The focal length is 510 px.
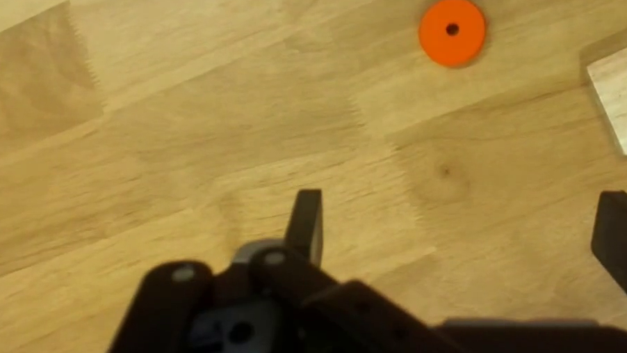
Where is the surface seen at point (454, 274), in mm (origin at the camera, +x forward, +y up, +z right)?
(306, -59, 85)

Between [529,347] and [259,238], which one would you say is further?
[259,238]

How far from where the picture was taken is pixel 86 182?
358 millimetres

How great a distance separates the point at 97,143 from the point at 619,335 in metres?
0.332

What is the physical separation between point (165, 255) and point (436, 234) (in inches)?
7.05

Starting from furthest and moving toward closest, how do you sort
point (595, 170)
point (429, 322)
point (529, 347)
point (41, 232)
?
point (41, 232)
point (429, 322)
point (595, 170)
point (529, 347)

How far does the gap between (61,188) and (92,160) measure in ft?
0.102

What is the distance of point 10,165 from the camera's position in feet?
1.219

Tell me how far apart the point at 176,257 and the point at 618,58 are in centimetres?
29.2

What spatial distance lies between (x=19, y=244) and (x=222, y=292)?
323mm

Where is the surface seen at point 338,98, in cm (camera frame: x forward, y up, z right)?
(30.6, 4.7, 1.6)

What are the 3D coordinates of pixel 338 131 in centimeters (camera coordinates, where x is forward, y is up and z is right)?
(31.0, 2.7, 1.5)

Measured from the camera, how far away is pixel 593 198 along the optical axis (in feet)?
0.915

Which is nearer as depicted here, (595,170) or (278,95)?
(595,170)

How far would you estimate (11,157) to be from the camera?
1.215 feet

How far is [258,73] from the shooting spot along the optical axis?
316 millimetres

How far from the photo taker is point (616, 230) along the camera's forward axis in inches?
5.48

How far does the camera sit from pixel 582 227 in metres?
0.283

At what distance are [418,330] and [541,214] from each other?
23.2 centimetres

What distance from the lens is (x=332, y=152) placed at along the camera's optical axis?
12.31 inches

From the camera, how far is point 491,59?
281 mm

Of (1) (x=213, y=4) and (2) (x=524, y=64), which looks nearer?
(2) (x=524, y=64)

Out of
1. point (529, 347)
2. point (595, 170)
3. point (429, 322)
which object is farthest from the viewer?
point (429, 322)
